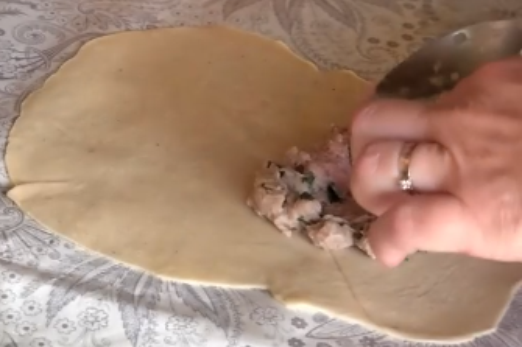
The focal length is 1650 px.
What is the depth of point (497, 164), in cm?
75.3
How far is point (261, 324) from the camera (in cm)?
76.7
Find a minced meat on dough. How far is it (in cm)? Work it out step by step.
Position in the image: (313, 196)
Edges: (270, 161), (371, 252)
Size in the image = sqrt((371 - 270)**2 + (252 - 161)**2) = 136 px
Actual size ~ 6.7 cm
Distance = focal length * actual size / size in the image = 1650 * 6.7 / 136 = 81.3 cm
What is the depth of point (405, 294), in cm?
78.0
